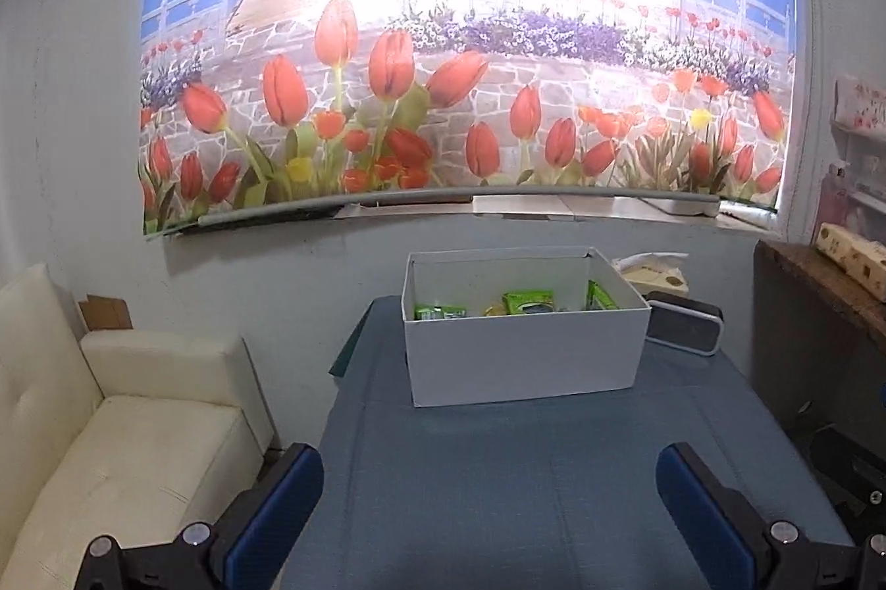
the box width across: 0.281 m
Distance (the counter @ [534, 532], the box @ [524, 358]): 0.198 m
